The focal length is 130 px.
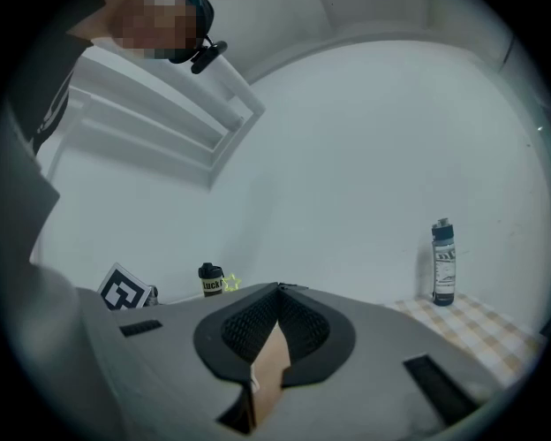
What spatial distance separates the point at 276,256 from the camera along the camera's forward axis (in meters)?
0.59

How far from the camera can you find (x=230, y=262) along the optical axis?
730 mm

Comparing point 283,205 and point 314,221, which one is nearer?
point 314,221

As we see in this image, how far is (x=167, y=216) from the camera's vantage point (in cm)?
65.0

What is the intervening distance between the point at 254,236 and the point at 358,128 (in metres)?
0.71

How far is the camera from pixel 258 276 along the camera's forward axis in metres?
0.63

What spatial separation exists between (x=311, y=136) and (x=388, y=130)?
358 mm

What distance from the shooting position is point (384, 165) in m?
0.41

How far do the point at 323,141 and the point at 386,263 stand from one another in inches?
22.28

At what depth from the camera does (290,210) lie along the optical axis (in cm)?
58.3

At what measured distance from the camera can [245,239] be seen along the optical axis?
69.2cm

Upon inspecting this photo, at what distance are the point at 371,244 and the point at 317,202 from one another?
0.854 feet

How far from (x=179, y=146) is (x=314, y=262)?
3.678ft

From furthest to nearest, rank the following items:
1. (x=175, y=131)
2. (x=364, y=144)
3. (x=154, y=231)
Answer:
(x=175, y=131)
(x=154, y=231)
(x=364, y=144)

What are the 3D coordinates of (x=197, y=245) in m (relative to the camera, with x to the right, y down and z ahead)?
(-0.501, 0.160, 0.778)

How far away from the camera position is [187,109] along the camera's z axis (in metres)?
0.66

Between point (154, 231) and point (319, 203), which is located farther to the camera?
point (154, 231)

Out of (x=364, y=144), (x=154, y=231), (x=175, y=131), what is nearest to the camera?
(x=364, y=144)

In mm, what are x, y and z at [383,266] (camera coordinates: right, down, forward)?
(382, 165, 380)

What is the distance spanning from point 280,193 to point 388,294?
0.61m

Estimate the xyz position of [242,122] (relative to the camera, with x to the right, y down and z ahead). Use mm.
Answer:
(-248, -727, 837)

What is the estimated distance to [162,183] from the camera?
646 millimetres

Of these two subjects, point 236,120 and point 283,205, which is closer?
point 283,205
